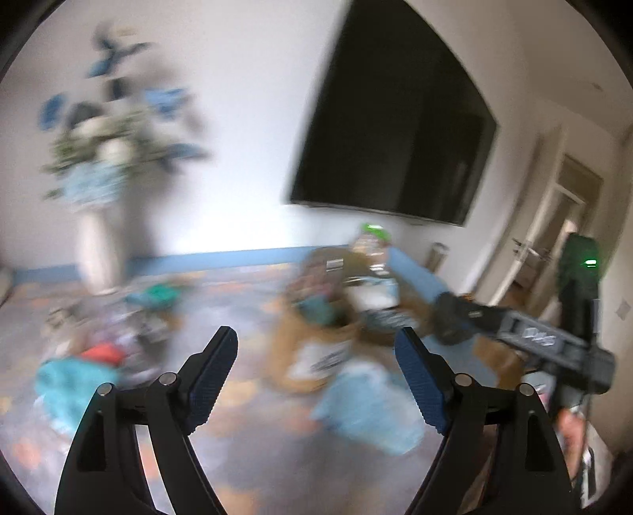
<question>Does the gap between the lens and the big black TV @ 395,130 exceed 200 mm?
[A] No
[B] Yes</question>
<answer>B</answer>
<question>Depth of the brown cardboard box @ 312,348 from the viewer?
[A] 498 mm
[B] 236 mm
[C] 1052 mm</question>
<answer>B</answer>
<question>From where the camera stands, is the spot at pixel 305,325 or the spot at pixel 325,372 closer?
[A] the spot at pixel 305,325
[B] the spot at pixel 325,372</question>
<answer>A</answer>
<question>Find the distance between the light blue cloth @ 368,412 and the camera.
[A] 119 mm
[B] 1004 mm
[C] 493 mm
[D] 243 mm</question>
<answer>D</answer>
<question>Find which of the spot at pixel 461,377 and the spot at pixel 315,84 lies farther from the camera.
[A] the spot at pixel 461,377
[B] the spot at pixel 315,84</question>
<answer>B</answer>
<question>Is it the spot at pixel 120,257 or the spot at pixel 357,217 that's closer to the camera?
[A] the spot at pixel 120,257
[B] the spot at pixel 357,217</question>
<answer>A</answer>
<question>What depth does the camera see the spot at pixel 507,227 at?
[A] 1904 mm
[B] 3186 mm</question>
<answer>A</answer>
